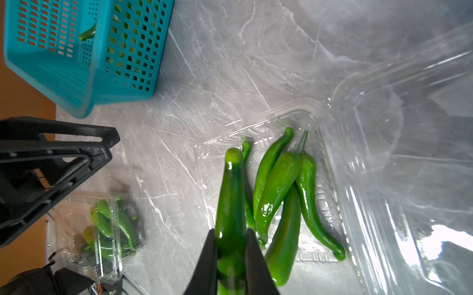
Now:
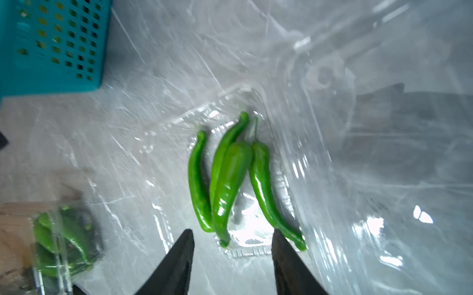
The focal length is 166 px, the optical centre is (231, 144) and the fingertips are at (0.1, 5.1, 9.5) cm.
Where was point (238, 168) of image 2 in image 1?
[288, 177]
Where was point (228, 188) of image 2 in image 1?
[275, 196]
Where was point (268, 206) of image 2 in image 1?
[311, 216]
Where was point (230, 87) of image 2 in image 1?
[286, 108]
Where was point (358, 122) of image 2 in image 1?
[404, 145]
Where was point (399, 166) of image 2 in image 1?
[447, 190]
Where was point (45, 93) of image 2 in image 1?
[116, 102]
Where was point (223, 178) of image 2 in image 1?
[270, 187]
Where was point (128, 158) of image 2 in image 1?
[174, 159]
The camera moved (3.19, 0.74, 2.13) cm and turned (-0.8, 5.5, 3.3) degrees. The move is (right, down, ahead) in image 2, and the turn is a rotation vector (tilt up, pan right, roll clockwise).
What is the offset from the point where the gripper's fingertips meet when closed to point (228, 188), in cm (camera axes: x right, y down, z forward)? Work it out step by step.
Same point in image 1: (275, 196)
Lens distortion: small
Without the rotation = (275, 196) rotated by (0.8, -5.5, -3.3) degrees = (261, 190)
Parallax in x = 261 - 228 = 33 px
Pixels from centre = 261 - 231 = 30 px
Depth = (focal length * move right - pixels from centre * move ahead) / parallax = (166 * 3.19 - 30 * 2.13) / 33 = (529.54 - 63.9) / 33 = 465.64 / 33 = 14.1 cm
Right of the camera ≈ -0.2 cm
Down from the camera ≈ 3.5 cm
From the fingertips = (right, down, depth) - fingertips = (-0.2, 3.5, 14.1) - (0.1, 5.1, 9.5) = (-0.3, -1.6, 4.6) cm
Between the fingers? no
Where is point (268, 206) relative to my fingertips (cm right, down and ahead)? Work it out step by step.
Same point in image 1: (311, 216)
Lens distortion: small
Without the rotation = (311, 216) rotated by (0.8, -5.5, -3.3) degrees = (295, 206)
Parallax in x = 295 - 268 = 27 px
Pixels from centre = 295 - 231 = 64 px
Depth = (focal length * move right - pixels from centre * move ahead) / parallax = (166 * 3.19 - 64 * 2.13) / 27 = (529.54 - 136.32) / 27 = 393.22 / 27 = 14.6 cm
Right of the camera ≈ 3.3 cm
Down from the camera ≈ 5.1 cm
From the fingertips = (right, down, depth) - fingertips = (3.3, 5.1, 14.6) - (0.1, 5.1, 9.5) = (3.2, 0.0, 5.1) cm
Between the fingers? no
